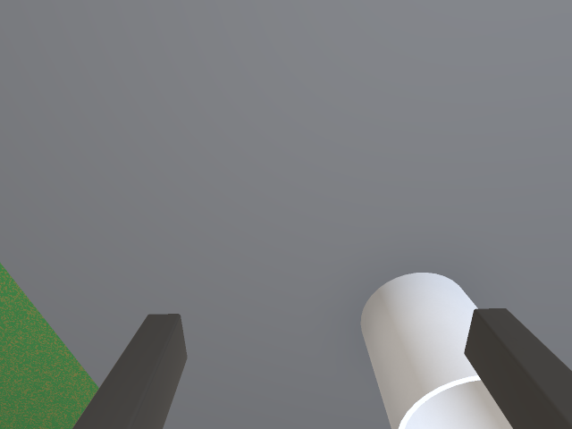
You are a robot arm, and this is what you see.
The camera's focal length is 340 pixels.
- end effector tip to the mug near (426, 356) distance: 10.0 centimetres.
- claw alignment to the point at (511, 12): 9.9 centimetres right; 9.3 centimetres up.
- gripper-closest of the point at (121, 242) and the point at (340, 276): The point at (340, 276).
- the point at (511, 12) depth along approach from the jaw tips: 11.8 centimetres.
